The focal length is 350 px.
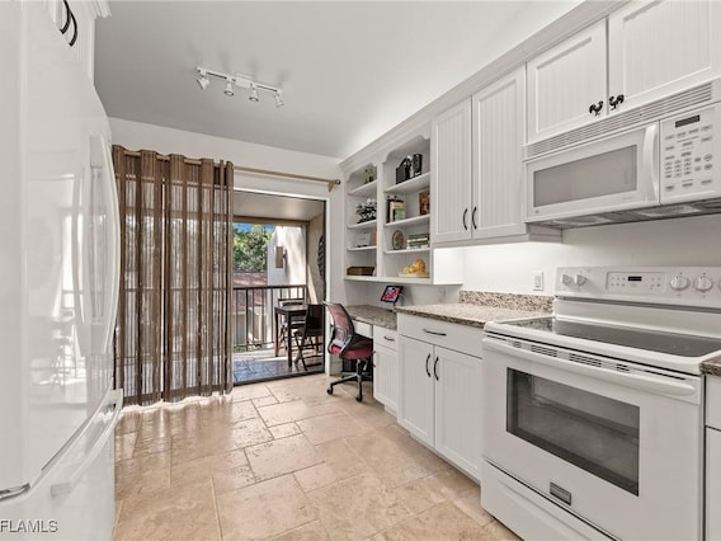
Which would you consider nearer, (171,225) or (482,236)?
(482,236)

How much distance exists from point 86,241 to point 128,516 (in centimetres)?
158

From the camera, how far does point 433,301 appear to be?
318 centimetres

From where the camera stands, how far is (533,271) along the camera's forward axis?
2240 mm

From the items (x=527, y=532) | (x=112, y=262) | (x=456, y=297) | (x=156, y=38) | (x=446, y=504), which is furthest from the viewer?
(x=456, y=297)

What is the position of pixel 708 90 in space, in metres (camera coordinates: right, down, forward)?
(1.25, -0.64, 1.21)

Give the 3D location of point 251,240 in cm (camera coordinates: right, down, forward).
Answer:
(-190, -53, 634)

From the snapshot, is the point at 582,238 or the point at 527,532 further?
the point at 582,238

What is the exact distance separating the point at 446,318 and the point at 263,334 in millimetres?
4418

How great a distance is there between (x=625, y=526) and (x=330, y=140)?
361 cm

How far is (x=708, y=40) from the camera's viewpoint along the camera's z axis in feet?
4.04

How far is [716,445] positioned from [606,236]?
1.14 metres

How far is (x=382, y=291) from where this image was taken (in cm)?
414

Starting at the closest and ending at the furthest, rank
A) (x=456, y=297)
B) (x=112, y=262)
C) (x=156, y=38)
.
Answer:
(x=112, y=262) → (x=156, y=38) → (x=456, y=297)

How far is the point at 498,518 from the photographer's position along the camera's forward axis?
168 centimetres

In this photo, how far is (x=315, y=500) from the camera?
1.91 m

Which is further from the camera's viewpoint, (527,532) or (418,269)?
(418,269)

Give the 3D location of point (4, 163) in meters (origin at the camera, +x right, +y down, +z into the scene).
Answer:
(-0.65, -0.20, 0.68)

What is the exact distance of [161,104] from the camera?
9.83 ft

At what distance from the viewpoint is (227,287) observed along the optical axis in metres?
3.51

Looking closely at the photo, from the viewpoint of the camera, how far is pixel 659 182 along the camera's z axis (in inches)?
52.3

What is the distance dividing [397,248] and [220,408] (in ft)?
7.26

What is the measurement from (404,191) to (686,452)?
9.21 feet
